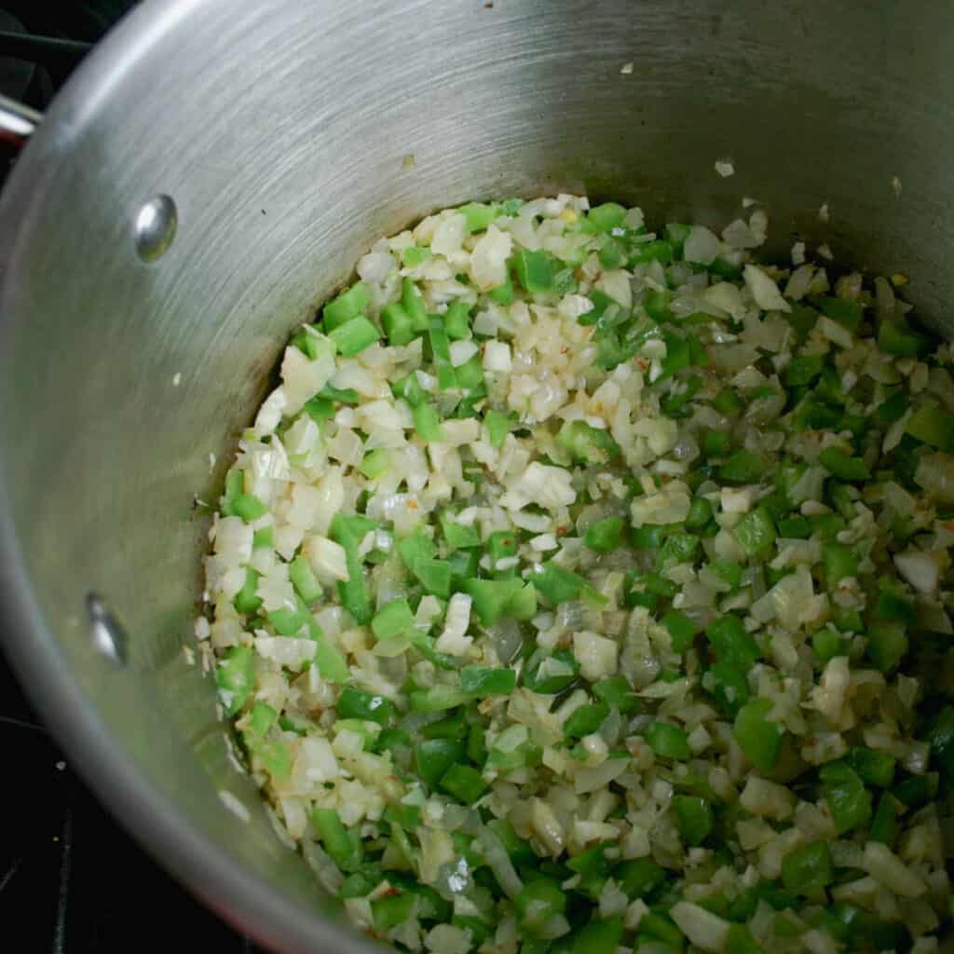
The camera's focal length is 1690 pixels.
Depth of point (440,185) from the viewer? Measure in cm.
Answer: Close to 34 cm.
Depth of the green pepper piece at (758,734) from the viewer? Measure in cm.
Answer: Close to 30 cm.
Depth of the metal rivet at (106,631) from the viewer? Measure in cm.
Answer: Close to 27 cm.
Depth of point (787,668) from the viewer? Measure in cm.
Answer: Close to 32 cm.
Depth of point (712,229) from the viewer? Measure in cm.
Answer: Close to 36 cm.
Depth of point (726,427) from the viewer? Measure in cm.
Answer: Close to 34 cm.
